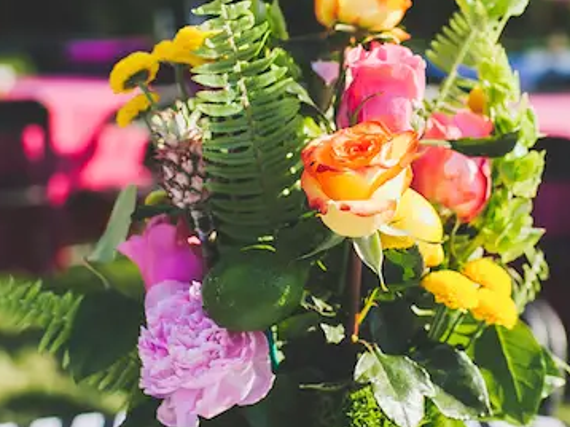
- Along the viewing direction, how far away is the point at x=183, y=134? I need it in metres. Format: JSON
- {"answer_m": 1.25}
- Tell me the distance from the camera to the floral centerpiece. I need it in metres. Format: JSON
- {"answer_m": 1.30}
- depth of the green fern frond at x=249, y=118
I need it in metres. Format: JSON
- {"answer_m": 1.20}
- Estimate how far from the lens the pink peony at x=198, y=359 is. I need it in metres. Format: JSON
- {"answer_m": 1.19}
- Depth estimate for the point at x=179, y=340, please. I need it in metres. Format: JSON
- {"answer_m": 1.20}
- From where this photo was taken, how far away is the point at x=266, y=195? I need it in metres. Format: JSON
- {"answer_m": 1.23}
